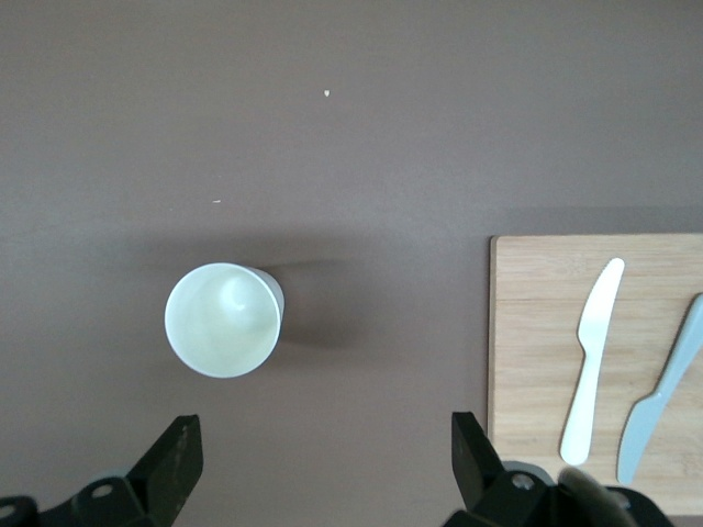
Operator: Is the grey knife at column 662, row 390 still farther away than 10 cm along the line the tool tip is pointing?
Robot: Yes
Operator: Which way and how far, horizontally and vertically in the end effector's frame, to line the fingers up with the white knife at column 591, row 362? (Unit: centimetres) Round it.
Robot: Right 21 cm, then down 4 cm
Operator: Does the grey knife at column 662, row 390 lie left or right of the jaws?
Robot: Right
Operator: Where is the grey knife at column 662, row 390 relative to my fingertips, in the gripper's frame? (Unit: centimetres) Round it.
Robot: Right 27 cm, then down 6 cm, then forward 17 cm
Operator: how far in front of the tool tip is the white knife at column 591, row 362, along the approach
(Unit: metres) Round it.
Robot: ~0.18 m
